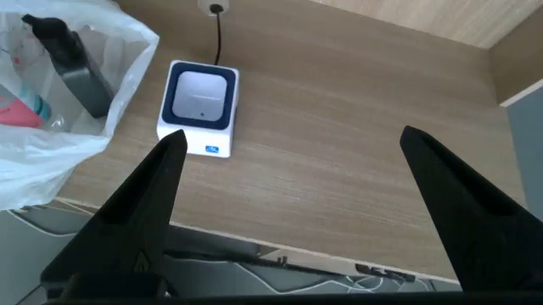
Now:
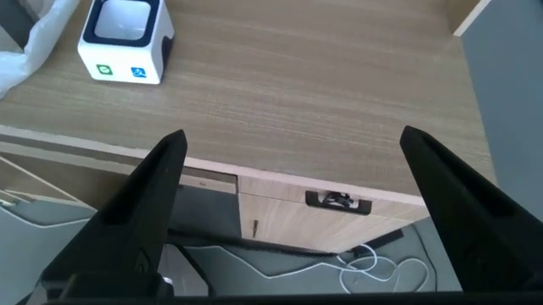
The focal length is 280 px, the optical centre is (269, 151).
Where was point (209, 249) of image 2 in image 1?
[222, 264]
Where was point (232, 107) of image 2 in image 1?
[300, 185]
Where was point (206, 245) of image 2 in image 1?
[220, 259]
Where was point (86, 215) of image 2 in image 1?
hidden
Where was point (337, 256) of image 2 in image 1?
[346, 276]
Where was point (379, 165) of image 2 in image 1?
[436, 250]
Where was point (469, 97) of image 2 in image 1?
[515, 174]
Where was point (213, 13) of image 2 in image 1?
[274, 74]
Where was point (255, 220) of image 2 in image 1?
[285, 256]
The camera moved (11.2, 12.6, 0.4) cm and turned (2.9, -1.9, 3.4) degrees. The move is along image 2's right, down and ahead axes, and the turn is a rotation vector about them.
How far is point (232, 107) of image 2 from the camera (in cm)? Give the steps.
Match in image 1: (300, 185)
Lens distortion: small
Corrected for the turn = (300, 185) rotated by (-2.9, 1.9, -3.4) degrees = (312, 197)
Parallax in y = 197 - 107 = 90 px
Pixels from centre = 197 - 151 = 46 px
Depth = (focal length * move down - pixels from centre * move ahead) / parallax = (280 * 12.6 - 46 * 0.4) / 90 = (3528 - 18.4) / 90 = 3509.6 / 90 = 39.0 cm
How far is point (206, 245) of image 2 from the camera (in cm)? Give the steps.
Match in image 1: (220, 259)
Lens distortion: small
Corrected for the turn = (220, 259) rotated by (-2.9, 1.9, -3.4) degrees = (236, 278)
Parallax in y = 278 - 245 = 33 px
Pixels from centre = 278 - 151 = 127 px
Depth = (focal length * move down - pixels from centre * move ahead) / parallax = (280 * 12.6 - 127 * 0.4) / 33 = (3528 - 50.8) / 33 = 3477.2 / 33 = 105.4 cm
